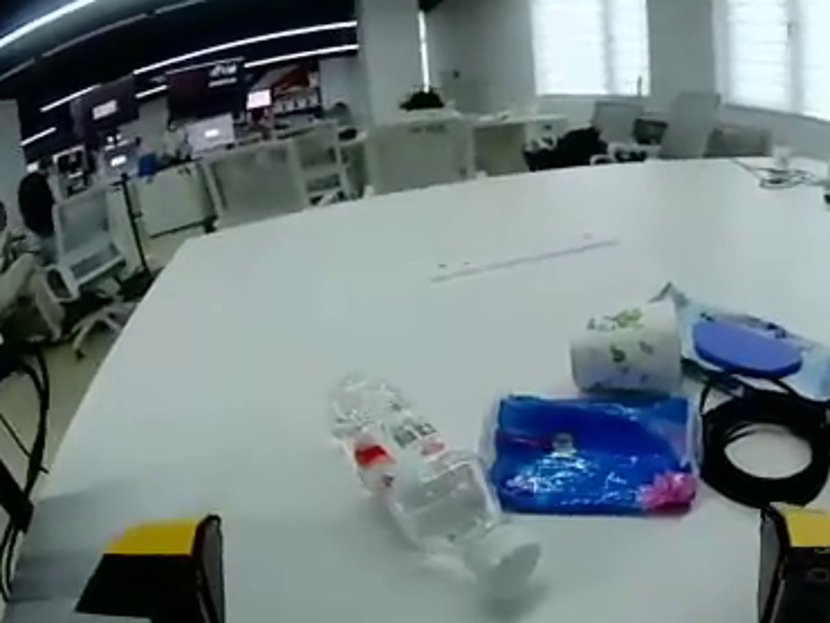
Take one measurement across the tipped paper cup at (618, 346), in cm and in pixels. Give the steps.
Real span: about 7.9 cm
Edge pixels: (570, 346), (678, 346)
Span in pixels = 678 - 570 = 108 px
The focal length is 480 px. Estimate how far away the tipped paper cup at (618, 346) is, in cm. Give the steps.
Distance = focal length * real span / span in pixels = 480 * 7.9 / 108 = 35.1 cm
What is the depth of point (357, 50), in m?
5.508
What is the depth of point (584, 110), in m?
3.875
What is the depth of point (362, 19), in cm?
486.0
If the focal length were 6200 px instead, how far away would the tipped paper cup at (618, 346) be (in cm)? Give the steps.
Distance = focal length * real span / span in pixels = 6200 * 7.9 / 108 = 453.5 cm
